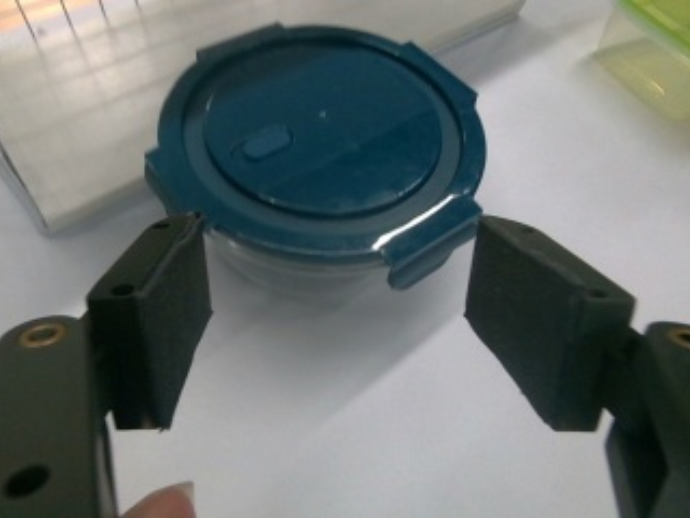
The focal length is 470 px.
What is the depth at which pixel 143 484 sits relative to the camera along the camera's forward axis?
0.183 meters

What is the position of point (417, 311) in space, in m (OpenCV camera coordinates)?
(0.036, 0.027, 0.242)

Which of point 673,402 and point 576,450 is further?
point 576,450

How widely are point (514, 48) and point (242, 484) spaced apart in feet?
1.186

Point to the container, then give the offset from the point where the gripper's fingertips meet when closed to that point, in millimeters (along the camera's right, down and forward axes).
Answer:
[326,152], offset (-4, -41, 93)

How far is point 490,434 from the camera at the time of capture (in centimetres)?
21.3

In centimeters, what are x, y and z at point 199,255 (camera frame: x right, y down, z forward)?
(-3.3, -0.1, 10.2)

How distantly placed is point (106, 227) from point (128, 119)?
7.2 cm

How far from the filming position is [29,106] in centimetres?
26.8

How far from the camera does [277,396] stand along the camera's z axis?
0.209 metres

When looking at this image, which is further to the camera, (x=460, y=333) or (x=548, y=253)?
(x=460, y=333)

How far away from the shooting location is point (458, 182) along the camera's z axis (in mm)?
200

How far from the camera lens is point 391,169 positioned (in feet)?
0.656

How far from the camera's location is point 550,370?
0.279 feet

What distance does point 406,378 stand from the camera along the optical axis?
8.75 inches

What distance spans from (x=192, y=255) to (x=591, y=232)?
25.7cm

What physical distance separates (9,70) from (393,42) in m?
0.244

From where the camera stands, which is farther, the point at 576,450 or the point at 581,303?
the point at 576,450
